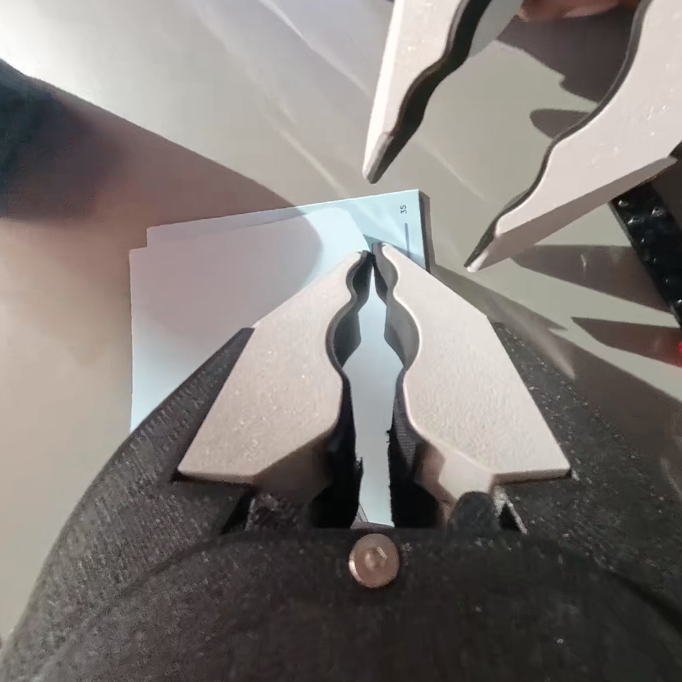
* **the point at (312, 246) camera range (m):** 0.168
* **the point at (319, 40) camera range (m):** 0.166
* **the point at (105, 502) camera range (m):** 0.067
* **the point at (223, 518) camera range (m):** 0.064
* **the point at (636, 188) camera range (m):** 0.130
* **the point at (88, 161) camera range (m):** 0.197
